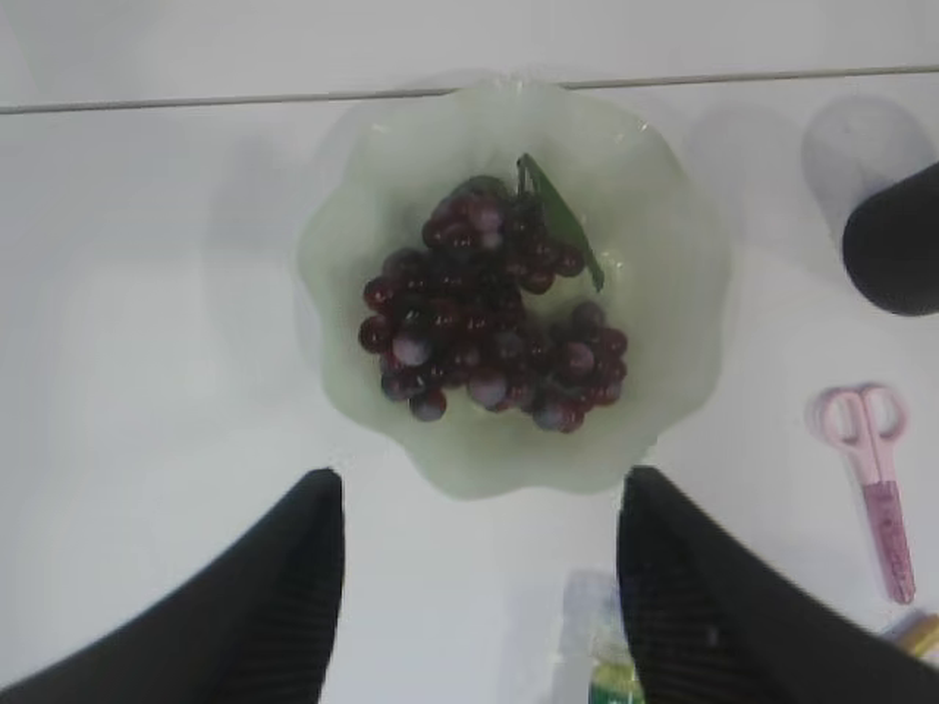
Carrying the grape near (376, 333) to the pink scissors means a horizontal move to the right in the frame.
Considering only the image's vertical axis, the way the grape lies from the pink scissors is up.
